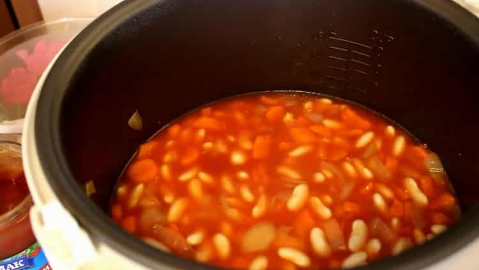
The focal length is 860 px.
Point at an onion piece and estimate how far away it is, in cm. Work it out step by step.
Pixel: (435, 168)
Edges: (429, 153), (443, 184)
Size in pixels = √((443 - 429)² + (184 - 153)²) = 34 px
Real size ≈ 1.9 cm
Distance from the camera = focal length · real size / size in pixels = 860 · 1.9 / 34 = 48.1 cm
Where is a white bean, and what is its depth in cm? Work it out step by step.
Pixel: (294, 256)
Edges: (278, 249), (310, 263)
Size in pixels = √((310 - 278)² + (263 - 249)²) = 35 px
Real size ≈ 1.7 cm
Distance from the camera = focal length · real size / size in pixels = 860 · 1.7 / 35 = 41.8 cm
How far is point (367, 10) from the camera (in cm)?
45.1
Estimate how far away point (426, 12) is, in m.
0.426
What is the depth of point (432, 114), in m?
0.463
